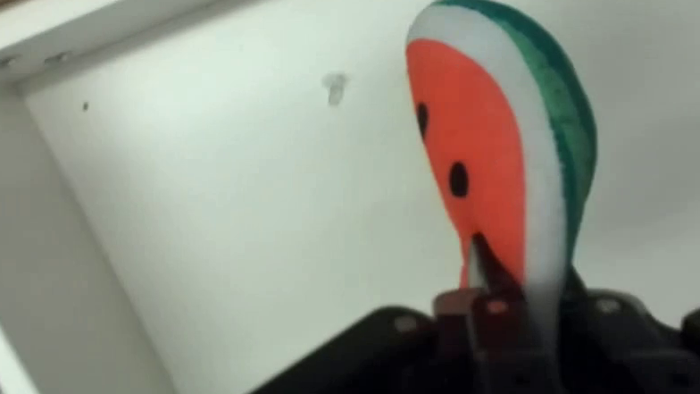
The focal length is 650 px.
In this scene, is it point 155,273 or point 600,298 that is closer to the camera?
point 600,298

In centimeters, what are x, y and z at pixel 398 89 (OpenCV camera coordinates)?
(2.4, -5.3, 32.2)

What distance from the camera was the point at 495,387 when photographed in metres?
0.10

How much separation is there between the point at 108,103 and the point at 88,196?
0.05 meters

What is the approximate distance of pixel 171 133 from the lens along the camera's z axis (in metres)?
0.34

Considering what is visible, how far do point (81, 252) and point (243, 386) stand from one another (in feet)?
0.38

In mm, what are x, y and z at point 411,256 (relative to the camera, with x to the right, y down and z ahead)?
(33, 32, 345)

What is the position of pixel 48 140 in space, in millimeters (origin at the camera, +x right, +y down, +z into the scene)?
(-153, -29, 345)

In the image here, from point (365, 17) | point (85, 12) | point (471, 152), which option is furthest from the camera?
point (365, 17)

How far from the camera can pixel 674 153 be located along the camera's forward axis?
0.32 meters

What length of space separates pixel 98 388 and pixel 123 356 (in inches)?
1.22

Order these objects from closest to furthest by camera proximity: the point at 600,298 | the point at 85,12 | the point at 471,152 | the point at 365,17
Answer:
the point at 600,298 → the point at 471,152 → the point at 85,12 → the point at 365,17

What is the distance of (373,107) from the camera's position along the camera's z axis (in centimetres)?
32.5

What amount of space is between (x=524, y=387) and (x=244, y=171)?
0.858 feet

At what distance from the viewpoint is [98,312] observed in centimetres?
34.0

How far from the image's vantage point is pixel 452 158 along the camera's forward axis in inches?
6.46

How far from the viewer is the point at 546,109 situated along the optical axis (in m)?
0.13

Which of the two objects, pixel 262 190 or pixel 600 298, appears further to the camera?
pixel 262 190

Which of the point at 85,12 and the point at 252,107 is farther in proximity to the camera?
the point at 252,107

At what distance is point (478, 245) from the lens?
0.16 meters

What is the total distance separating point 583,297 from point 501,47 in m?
0.06

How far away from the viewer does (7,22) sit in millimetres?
237

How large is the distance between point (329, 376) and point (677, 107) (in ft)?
0.90
